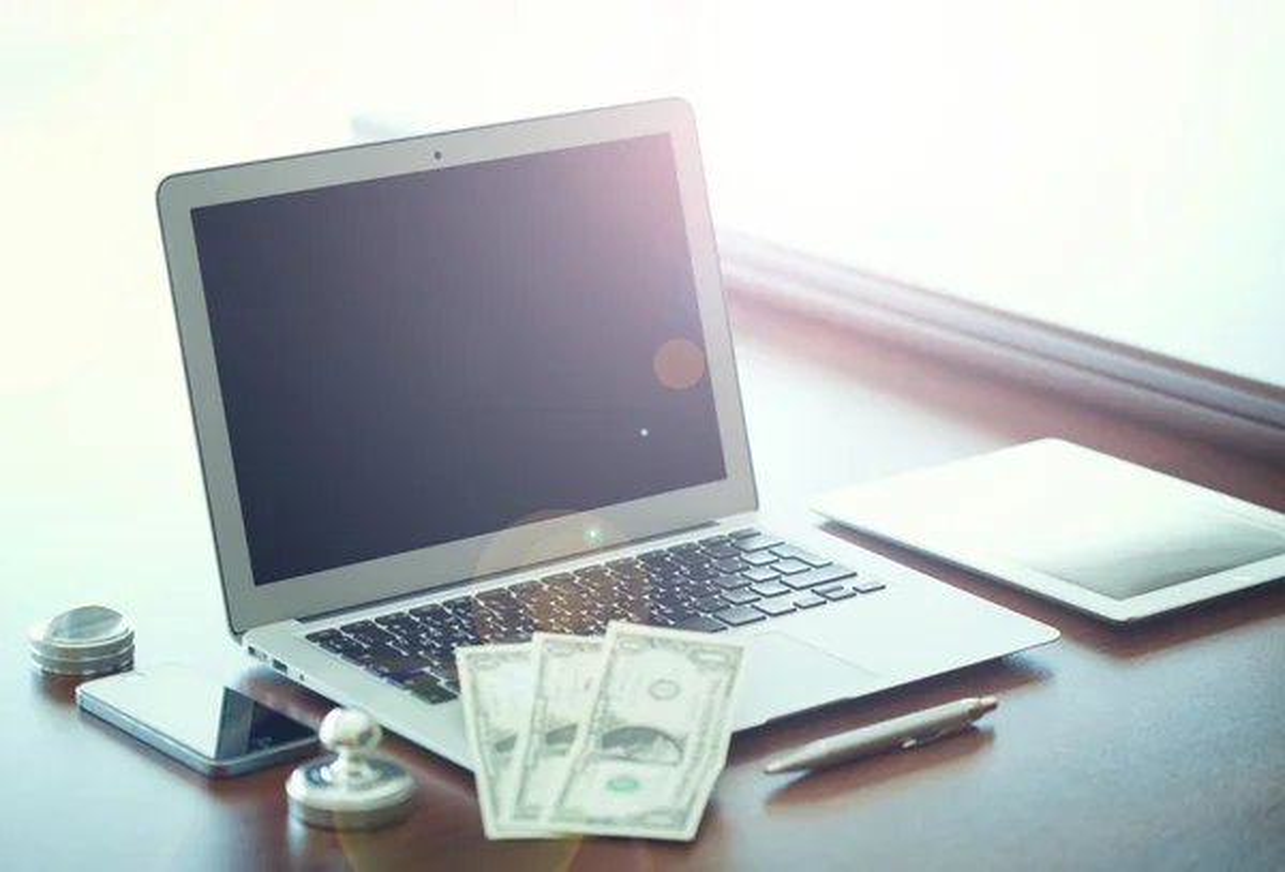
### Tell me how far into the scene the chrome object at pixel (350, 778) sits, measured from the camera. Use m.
It's 1.33 m away.

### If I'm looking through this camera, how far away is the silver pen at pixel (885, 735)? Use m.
Roughly 1.37 m.

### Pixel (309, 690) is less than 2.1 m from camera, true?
Yes

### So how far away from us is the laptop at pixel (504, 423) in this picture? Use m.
Depth: 1.55 m.

